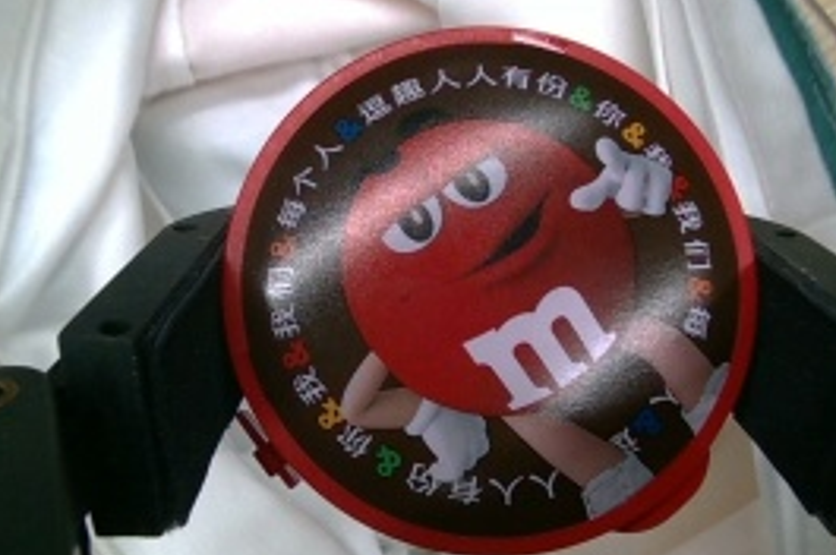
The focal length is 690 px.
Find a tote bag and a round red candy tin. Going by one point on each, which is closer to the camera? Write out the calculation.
Tote bag: at (159, 4), depth ≈ 22.6 cm
Round red candy tin: at (490, 291), depth ≈ 8.2 cm
Compare the depths: 8.2 < 22.6
Answer: round red candy tin
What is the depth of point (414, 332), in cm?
8.1
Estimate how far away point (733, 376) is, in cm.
8.3
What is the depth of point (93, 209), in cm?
20.2
